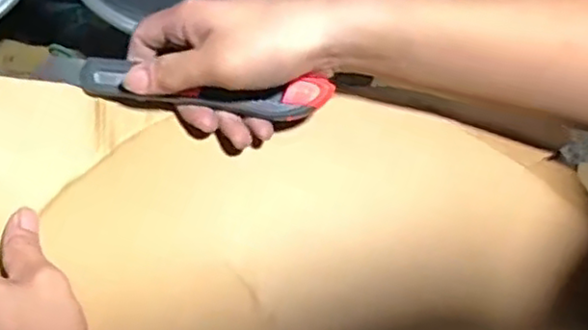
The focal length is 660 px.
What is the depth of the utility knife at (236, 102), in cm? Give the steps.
Opposite edges: (40, 77), (326, 100)
Actual size parallel to the image plane ≈ 18.6 cm
Apparent size = √((326 − 40)² + (100 − 77)²) = 287 px
Distance = focal length × actual size / apparent size = 660 × 18.6 / 287 = 42.8 cm
